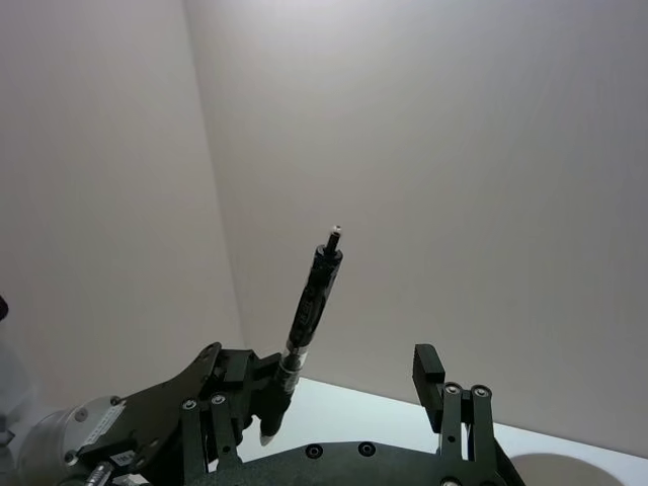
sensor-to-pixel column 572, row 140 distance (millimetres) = 424
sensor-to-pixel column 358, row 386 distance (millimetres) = 728
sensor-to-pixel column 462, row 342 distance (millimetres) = 564
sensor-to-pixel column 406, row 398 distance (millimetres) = 655
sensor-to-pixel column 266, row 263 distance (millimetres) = 860
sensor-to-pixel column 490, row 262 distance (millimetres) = 513
